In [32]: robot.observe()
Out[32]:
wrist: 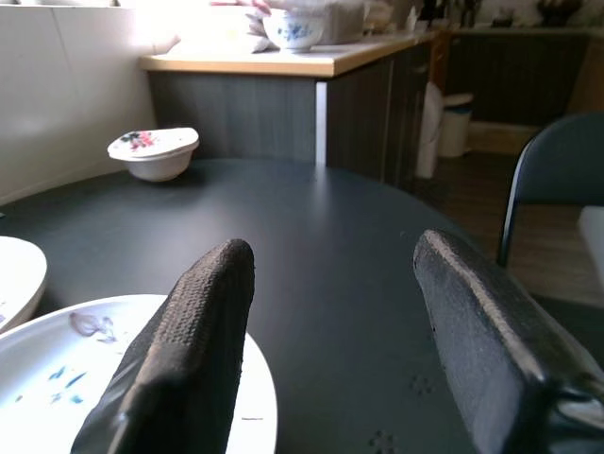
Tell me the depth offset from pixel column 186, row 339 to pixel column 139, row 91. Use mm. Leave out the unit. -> 738
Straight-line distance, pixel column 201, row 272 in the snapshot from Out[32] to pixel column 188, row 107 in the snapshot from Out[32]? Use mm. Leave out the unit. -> 777
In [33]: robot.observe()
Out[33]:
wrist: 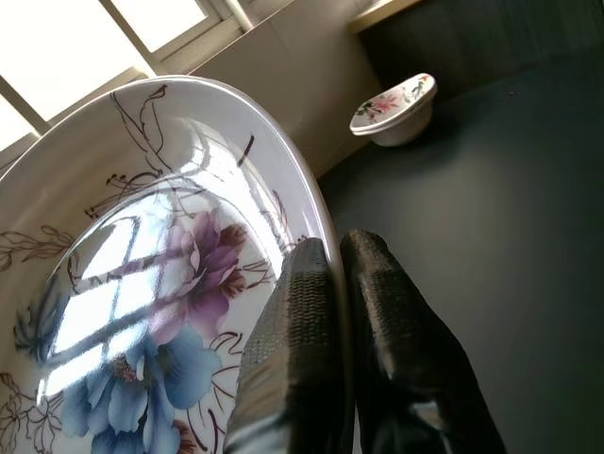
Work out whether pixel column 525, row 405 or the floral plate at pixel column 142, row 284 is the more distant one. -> pixel column 525, row 405
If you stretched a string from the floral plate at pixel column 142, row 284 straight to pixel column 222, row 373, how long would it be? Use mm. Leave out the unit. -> 49
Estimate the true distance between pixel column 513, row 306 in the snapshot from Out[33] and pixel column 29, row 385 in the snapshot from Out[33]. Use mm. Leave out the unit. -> 273
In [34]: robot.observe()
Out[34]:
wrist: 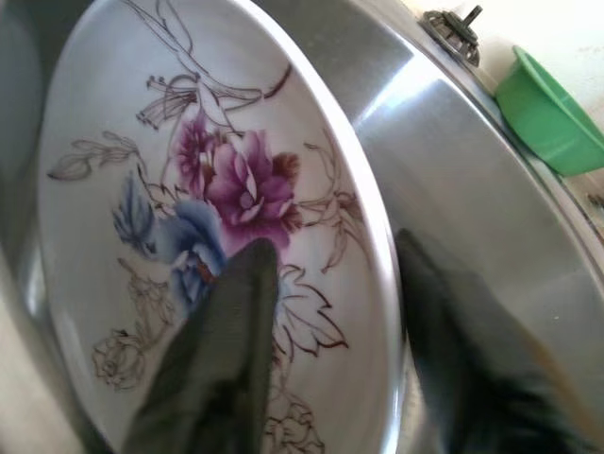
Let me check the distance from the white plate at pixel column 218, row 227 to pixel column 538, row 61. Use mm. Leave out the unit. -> 415
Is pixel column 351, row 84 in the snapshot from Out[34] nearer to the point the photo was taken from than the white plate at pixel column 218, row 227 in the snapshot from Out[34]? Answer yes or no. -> No.
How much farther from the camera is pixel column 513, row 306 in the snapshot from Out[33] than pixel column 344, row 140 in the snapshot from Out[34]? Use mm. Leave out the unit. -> 167
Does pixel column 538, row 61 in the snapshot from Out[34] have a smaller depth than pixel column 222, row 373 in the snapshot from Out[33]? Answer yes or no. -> No.
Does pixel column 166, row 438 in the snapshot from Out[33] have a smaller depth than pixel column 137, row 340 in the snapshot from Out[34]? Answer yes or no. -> Yes.
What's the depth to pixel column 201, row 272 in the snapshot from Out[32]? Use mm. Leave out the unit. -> 77
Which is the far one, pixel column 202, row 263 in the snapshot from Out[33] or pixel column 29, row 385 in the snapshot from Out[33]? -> pixel column 29, row 385 in the snapshot from Out[33]
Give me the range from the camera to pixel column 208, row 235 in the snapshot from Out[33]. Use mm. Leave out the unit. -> 133
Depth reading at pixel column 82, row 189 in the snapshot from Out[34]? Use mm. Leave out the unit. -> 172
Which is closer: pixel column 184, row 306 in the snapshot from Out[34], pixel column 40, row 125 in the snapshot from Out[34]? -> pixel column 184, row 306 in the snapshot from Out[34]
